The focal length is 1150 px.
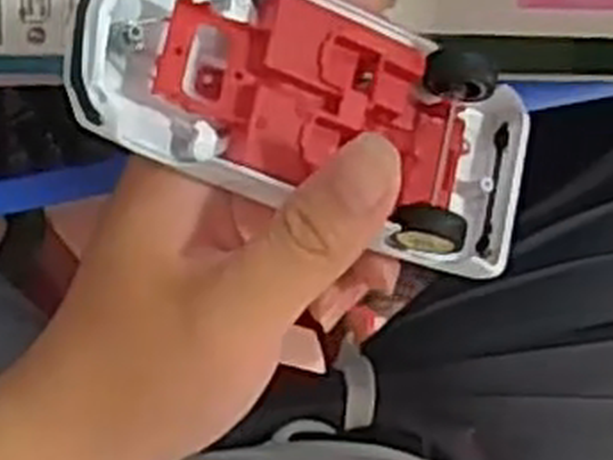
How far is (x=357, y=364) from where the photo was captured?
20.48 inches

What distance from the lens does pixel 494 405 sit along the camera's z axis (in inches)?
22.21

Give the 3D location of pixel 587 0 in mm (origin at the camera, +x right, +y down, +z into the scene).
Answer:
(95, -77, 398)

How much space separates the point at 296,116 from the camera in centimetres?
28.9

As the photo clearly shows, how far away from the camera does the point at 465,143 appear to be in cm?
33.8

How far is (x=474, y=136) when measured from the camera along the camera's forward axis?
13.32 inches

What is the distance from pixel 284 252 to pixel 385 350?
13.42 inches

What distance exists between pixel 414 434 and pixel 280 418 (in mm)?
59

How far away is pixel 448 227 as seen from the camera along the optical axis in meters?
0.305

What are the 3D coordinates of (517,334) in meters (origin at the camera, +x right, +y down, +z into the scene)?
(0.106, 0.053, 0.584)

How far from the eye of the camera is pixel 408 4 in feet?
1.292

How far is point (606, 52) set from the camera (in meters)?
0.407

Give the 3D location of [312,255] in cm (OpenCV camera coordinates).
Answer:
(0.1, 0.6, 27.2)

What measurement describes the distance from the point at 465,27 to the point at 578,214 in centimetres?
24.5

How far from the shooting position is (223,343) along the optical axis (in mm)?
276

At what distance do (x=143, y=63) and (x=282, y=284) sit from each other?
66 millimetres

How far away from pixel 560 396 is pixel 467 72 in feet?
0.948
